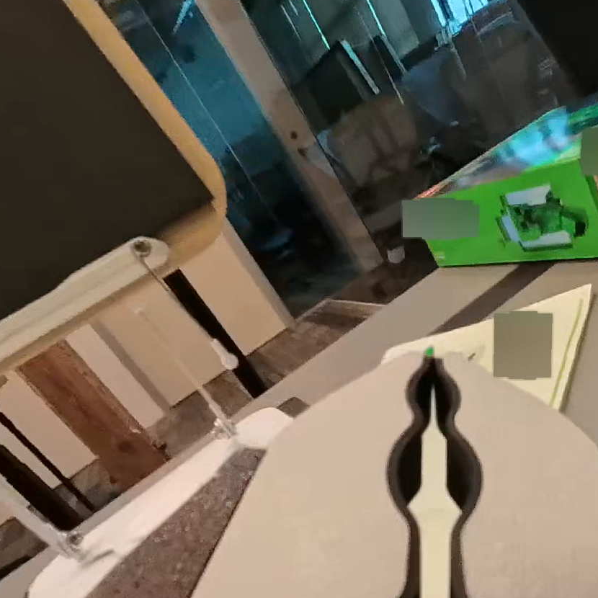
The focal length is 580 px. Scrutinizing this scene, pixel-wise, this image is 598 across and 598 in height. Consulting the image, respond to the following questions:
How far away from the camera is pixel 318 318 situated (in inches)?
150.82

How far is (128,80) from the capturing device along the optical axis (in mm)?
451

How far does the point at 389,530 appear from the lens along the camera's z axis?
0.248 feet

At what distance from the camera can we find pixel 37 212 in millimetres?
414

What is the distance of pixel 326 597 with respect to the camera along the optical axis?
0.067 m

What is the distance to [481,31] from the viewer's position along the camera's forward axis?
3842mm

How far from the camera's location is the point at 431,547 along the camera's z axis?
21.4cm

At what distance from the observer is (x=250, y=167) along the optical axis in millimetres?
4112
